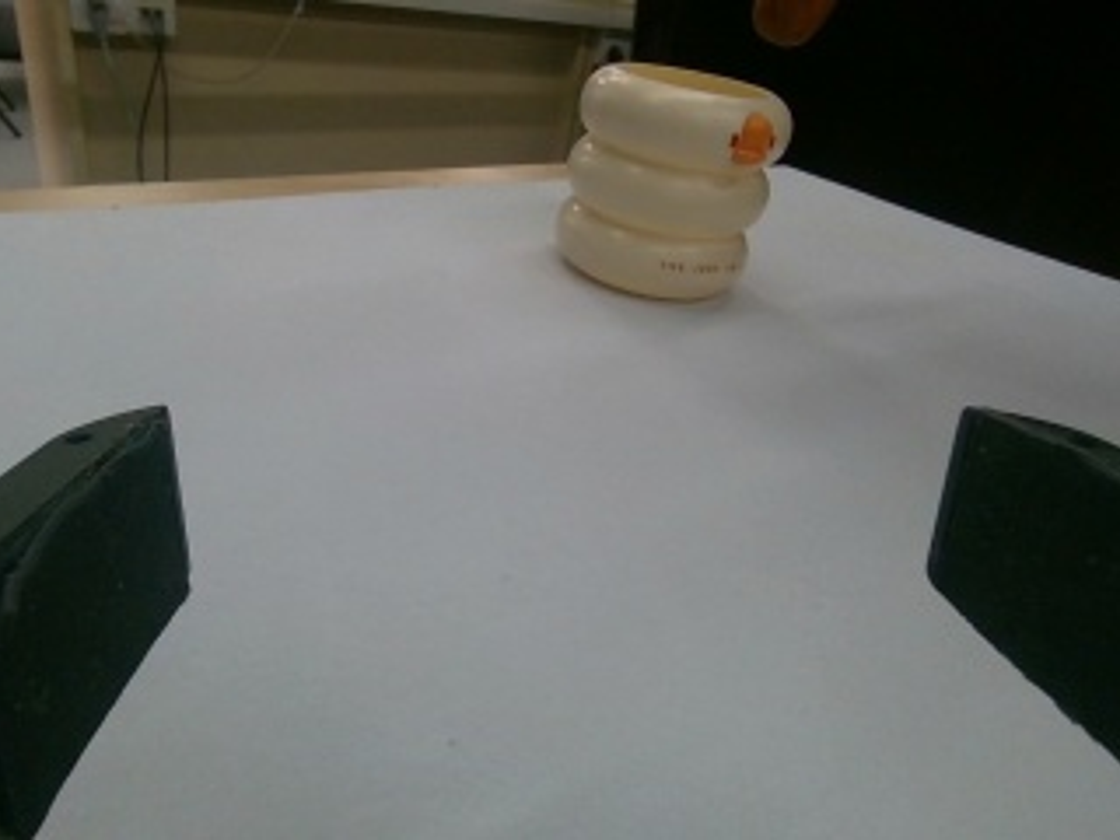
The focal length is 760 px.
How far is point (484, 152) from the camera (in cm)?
187.0
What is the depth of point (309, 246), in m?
0.39
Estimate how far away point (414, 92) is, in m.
1.71
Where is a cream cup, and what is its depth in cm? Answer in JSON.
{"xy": [691, 120], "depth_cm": 34.0}
